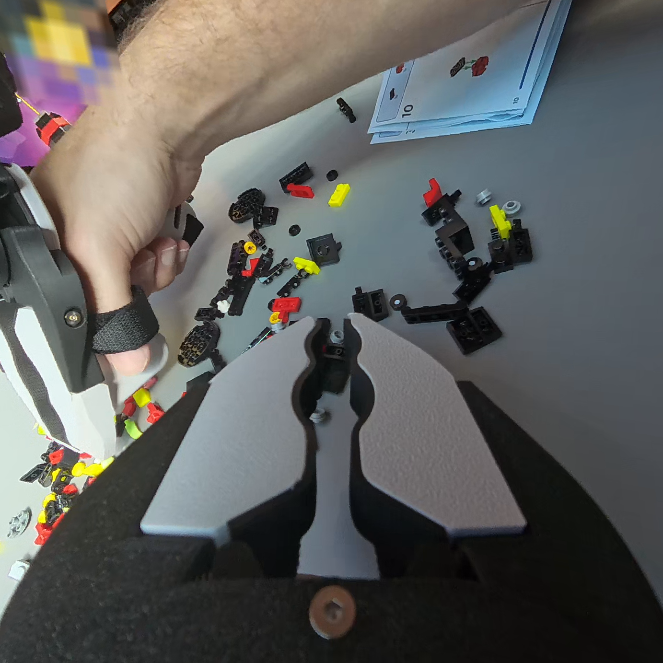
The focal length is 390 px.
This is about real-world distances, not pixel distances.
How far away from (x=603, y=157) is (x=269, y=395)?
0.610ft

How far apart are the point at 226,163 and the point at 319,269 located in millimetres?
203

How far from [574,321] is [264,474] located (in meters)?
0.13

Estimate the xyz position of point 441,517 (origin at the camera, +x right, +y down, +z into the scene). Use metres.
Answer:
(0.018, 0.031, 0.063)

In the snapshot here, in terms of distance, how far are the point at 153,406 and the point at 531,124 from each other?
0.855ft

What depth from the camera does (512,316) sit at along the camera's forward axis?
157 millimetres

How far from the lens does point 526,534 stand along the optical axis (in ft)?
0.20

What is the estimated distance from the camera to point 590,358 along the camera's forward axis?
135mm

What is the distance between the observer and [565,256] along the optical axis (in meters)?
0.16

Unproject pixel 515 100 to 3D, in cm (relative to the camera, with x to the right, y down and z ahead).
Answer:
(9.8, -12.3, 21.1)

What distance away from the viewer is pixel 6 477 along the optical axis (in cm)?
27.5

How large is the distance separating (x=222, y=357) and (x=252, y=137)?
23.9 cm

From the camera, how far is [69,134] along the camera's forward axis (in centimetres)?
17.7

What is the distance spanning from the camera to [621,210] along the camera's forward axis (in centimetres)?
15.8

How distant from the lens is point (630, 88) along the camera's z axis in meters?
0.19

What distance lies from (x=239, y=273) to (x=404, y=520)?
0.22 metres

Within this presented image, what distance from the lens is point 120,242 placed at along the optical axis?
0.18 m

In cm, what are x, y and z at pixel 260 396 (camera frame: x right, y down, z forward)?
(-1.7, 1.5, 8.9)
